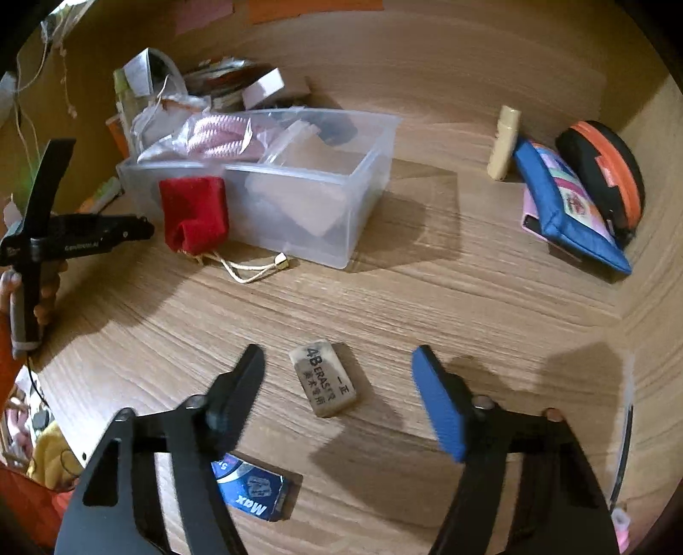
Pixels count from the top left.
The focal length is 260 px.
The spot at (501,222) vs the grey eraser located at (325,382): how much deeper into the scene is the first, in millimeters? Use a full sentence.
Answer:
The additional distance from the camera to the spot at (501,222), beyond the grey eraser located at (325,382), is 97 mm.
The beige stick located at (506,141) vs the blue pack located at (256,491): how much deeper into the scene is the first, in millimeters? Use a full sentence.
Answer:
The additional distance from the camera to the beige stick located at (506,141), beyond the blue pack located at (256,491), is 141 mm.
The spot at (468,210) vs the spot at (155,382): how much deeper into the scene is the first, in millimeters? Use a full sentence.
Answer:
The additional distance from the camera to the spot at (468,210), beyond the spot at (155,382), is 102 mm.
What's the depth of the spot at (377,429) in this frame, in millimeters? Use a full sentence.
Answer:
In camera coordinates, the spot at (377,429) has a depth of 120 mm.
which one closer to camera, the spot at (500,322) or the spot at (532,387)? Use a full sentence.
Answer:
Depth-wise, of the spot at (500,322) and the spot at (532,387), the nearer is the spot at (532,387).
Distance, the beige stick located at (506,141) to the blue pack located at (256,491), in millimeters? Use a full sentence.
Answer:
Measured in 3D, the distance from the beige stick located at (506,141) to the blue pack located at (256,491) is 387 mm.
